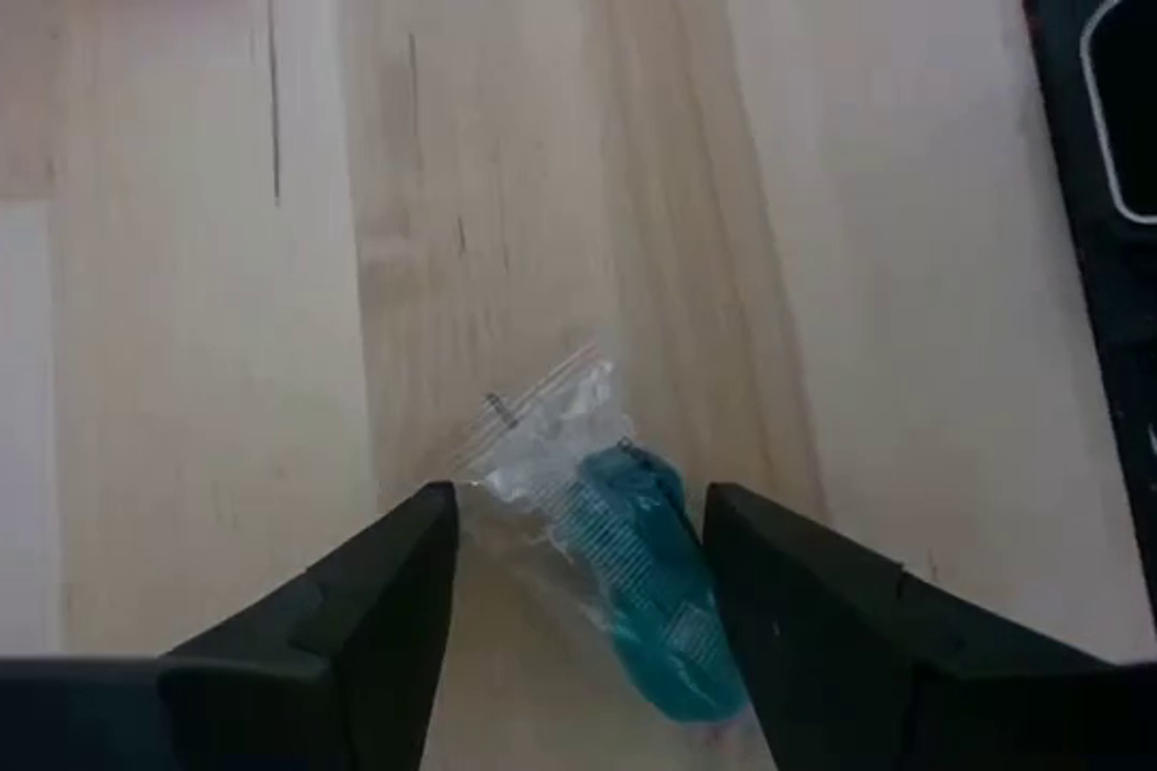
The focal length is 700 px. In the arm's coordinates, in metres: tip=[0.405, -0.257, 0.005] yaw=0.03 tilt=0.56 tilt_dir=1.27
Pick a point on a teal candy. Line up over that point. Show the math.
Teal candy: pixel (641, 579)
Going straight down, the gripper lands at: (584, 512)
Offset right in the picture: about 0.007 m
Offset up in the picture: about -0.009 m
Picture right, in the arm's axes = (cos(yaw), sin(yaw)) = (cos(0.03), sin(0.03)) = (1.000, 0.030)
Picture up, in the arm's axes = (-sin(yaw), cos(yaw)) = (-0.030, 1.000)
Move = offset right * picture right + offset up * picture up = 0.007 * (1.000, 0.030) + (-0.009) * (-0.030, 1.000) = (0.007, -0.009) m
Goal = tip + move = (0.405, -0.257) + (0.007, -0.009) = (0.412, -0.266) m
Distance to move = sqrt(0.007^2 + (-0.009)^2) = 0.011 m
Lined up before the move (within 0.02 m)? 0.011 < 0.02, so yes
